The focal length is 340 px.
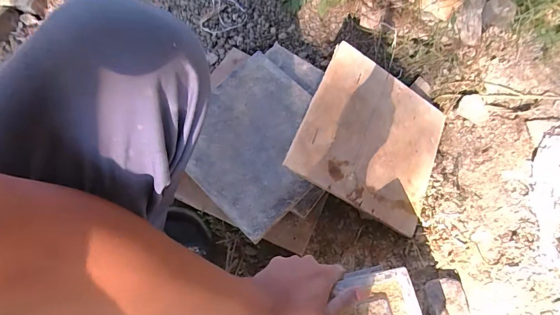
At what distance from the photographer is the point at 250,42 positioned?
708 mm

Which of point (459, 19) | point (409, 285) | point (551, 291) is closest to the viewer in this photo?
point (409, 285)

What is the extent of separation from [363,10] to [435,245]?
0.489 meters

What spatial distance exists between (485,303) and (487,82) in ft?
1.339

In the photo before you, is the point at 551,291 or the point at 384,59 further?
the point at 384,59

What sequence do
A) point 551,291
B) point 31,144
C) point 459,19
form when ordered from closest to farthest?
point 31,144, point 551,291, point 459,19

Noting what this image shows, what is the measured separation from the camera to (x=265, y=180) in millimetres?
539

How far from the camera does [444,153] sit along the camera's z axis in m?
0.620

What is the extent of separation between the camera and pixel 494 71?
665 mm

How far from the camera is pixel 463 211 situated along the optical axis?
58.3 cm

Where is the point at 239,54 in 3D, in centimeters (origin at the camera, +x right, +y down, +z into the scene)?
(-8.1, -20.4, 66.9)

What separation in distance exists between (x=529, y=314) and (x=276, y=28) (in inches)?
26.93

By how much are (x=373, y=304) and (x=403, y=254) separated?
0.172 m

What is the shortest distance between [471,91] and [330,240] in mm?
401

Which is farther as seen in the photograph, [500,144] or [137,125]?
[500,144]

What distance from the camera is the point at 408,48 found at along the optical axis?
69.2 centimetres

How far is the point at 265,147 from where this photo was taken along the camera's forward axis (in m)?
0.560

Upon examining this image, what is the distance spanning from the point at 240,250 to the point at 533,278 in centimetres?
47.3

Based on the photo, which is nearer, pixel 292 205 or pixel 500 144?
pixel 292 205

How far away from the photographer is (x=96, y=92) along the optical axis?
21.7 cm

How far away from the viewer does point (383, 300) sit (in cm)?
41.3

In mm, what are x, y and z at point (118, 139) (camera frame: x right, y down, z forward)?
(-113, -13, 236)

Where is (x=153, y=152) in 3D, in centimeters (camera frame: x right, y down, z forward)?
(-9.3, -0.4, 24.6)
